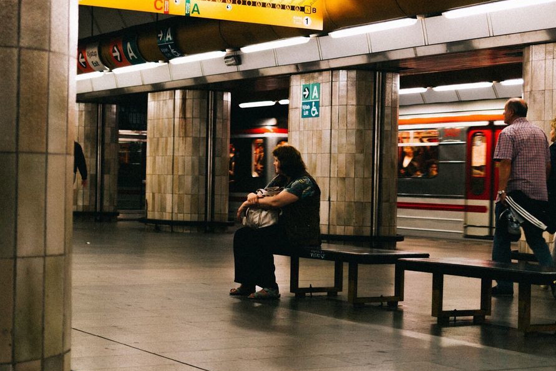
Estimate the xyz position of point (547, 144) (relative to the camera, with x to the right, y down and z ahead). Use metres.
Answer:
(2.56, -0.39, 9.26)

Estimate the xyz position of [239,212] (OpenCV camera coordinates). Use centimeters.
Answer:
(-35, 25, 896)

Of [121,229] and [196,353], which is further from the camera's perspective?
[121,229]

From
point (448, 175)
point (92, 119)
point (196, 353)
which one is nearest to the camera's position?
point (196, 353)

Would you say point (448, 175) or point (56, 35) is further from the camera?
point (448, 175)

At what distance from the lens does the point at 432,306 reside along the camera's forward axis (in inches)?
303

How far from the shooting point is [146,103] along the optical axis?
94.5 feet

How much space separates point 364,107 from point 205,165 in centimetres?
558

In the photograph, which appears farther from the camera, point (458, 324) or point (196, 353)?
point (458, 324)

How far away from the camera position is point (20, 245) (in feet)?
12.1

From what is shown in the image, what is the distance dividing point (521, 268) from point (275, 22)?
6.77 meters

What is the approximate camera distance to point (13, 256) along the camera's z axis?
144 inches

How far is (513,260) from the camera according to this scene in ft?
44.1

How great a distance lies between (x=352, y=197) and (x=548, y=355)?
34.7 feet

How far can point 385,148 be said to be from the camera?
1695 cm

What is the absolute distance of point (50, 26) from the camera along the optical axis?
378cm

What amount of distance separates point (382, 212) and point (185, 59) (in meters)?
5.64

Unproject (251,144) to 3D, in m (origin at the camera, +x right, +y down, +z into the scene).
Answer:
(-0.72, -1.10, 26.53)

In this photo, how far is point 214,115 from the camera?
70.2 feet

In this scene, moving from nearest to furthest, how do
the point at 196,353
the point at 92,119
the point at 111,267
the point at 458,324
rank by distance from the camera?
the point at 196,353 → the point at 458,324 → the point at 111,267 → the point at 92,119

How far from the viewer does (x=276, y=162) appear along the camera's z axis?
921 centimetres

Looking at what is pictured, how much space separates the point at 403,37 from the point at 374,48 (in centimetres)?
84

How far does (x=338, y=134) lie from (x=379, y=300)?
8516 mm
